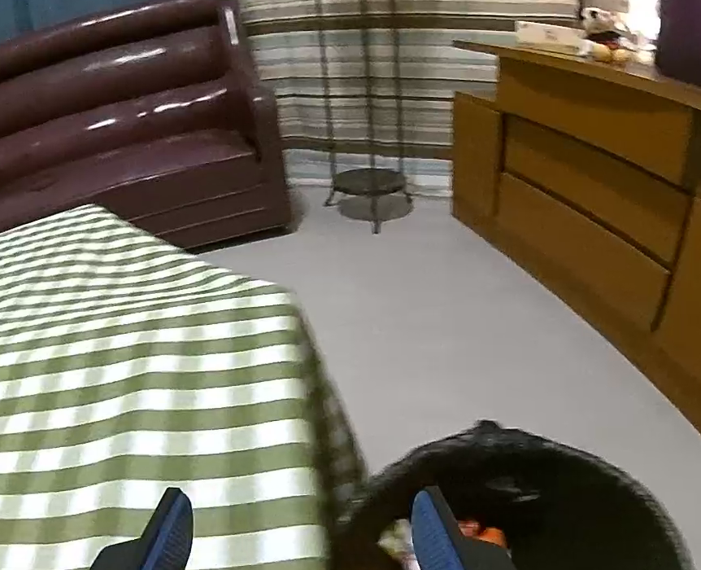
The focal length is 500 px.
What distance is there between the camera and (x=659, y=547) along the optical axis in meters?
0.226

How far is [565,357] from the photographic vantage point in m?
1.156

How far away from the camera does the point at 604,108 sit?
0.982 meters

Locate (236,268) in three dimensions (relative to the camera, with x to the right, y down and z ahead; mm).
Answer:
(-374, -60, 1629)

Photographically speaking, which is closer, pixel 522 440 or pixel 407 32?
pixel 522 440

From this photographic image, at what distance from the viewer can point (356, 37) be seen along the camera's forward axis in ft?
5.920

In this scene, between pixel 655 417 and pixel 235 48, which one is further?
pixel 235 48

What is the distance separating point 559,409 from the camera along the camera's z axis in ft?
3.310

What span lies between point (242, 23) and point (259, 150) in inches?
28.71

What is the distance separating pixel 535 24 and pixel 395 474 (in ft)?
4.968

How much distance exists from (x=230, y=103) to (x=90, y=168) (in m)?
0.607

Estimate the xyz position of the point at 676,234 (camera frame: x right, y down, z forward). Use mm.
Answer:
(693, -137, 905)

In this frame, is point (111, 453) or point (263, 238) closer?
point (111, 453)

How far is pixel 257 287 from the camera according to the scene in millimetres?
326

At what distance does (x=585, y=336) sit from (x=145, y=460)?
4.135 feet

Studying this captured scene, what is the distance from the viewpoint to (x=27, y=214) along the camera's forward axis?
1.399m

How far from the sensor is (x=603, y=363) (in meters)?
1.133
